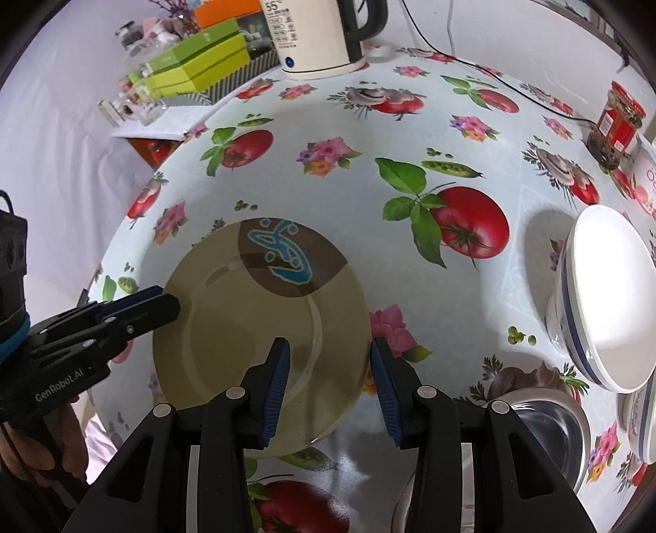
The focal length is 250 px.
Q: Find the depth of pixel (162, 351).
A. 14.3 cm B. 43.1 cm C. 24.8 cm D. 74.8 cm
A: A.
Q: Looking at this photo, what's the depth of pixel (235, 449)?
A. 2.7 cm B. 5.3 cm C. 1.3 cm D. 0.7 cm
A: B.
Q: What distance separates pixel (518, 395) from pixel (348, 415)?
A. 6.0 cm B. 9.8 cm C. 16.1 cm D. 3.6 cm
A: B.
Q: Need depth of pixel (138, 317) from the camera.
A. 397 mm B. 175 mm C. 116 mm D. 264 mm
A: C.
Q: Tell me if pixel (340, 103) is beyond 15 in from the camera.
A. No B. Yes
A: A.
